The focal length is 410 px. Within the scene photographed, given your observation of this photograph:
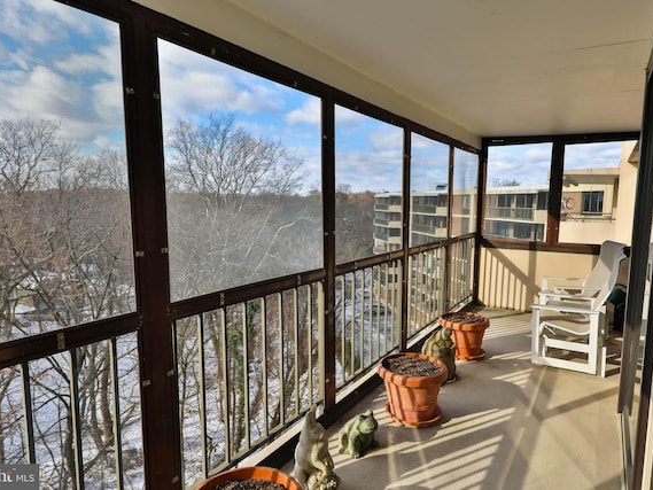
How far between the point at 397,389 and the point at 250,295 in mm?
1253

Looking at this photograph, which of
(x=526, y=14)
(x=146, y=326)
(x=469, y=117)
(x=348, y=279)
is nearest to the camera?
(x=146, y=326)

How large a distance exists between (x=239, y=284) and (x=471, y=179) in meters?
4.19

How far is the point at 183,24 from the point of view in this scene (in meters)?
1.53

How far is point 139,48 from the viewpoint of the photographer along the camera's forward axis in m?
1.40

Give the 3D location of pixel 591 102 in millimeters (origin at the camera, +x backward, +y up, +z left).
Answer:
(-3333, 1164, -2168)

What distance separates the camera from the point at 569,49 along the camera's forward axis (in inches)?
86.1

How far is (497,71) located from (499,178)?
9.96 feet

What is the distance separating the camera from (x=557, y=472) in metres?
2.15

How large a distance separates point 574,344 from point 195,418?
3.13 metres

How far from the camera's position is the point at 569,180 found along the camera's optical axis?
4.93 m

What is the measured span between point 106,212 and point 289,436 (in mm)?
1618

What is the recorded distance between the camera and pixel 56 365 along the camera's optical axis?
1.32m

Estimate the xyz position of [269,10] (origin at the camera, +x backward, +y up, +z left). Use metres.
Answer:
(-1.77, 1.02, 0.25)

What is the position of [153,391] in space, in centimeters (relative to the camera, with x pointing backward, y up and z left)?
(-153, -55, 65)

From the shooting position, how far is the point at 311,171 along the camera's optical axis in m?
2.30

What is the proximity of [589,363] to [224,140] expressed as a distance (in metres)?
3.38

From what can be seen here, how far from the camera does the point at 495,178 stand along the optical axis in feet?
17.6

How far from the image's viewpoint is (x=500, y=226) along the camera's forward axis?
5399mm

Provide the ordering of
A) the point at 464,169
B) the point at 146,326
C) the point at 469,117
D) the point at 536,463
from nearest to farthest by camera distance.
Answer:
the point at 146,326 → the point at 536,463 → the point at 469,117 → the point at 464,169

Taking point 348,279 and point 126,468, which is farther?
point 348,279

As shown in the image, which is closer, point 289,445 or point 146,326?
point 146,326

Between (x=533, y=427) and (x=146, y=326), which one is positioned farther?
(x=533, y=427)
